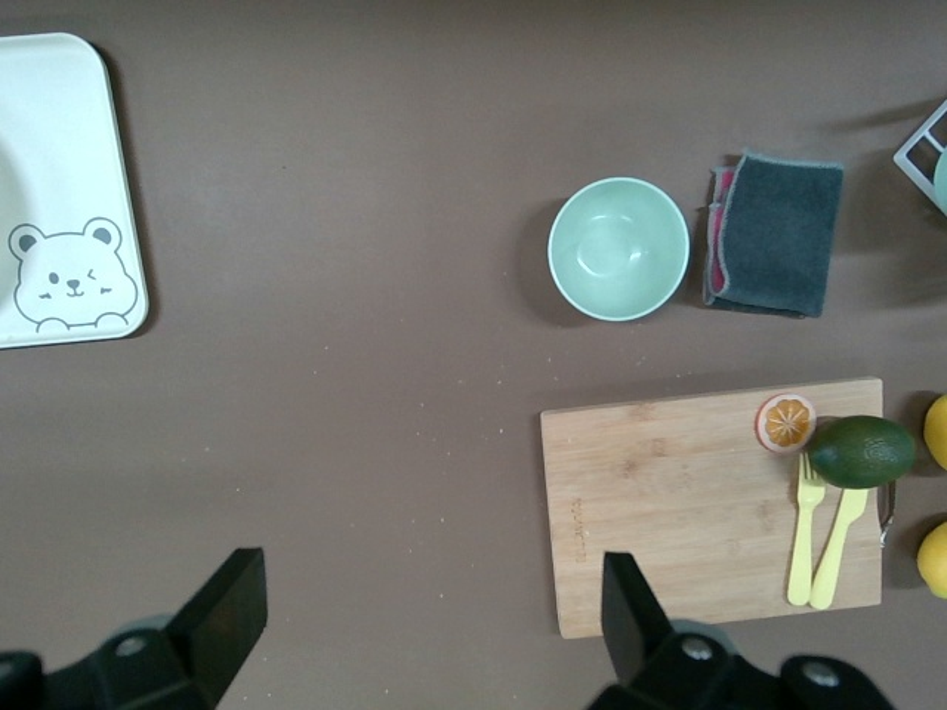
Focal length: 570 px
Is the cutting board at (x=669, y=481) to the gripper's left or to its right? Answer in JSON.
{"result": "right"}
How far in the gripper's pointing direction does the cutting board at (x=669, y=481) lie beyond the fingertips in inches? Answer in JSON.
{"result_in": 15.0}
